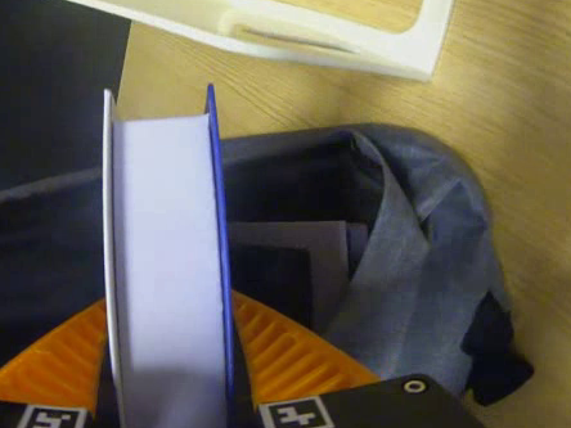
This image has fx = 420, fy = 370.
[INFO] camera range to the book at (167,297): 4.0 in.
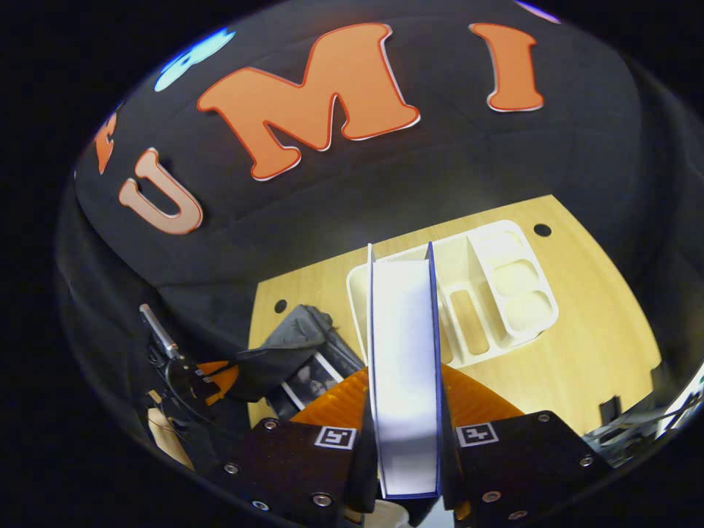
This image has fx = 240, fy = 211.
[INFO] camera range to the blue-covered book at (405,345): 3.9 in.
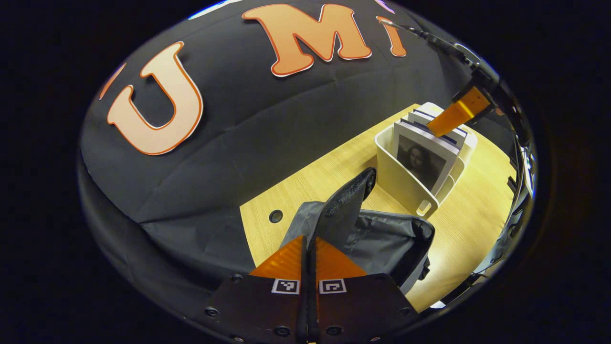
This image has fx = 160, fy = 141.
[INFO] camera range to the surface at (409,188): 12.6 in.
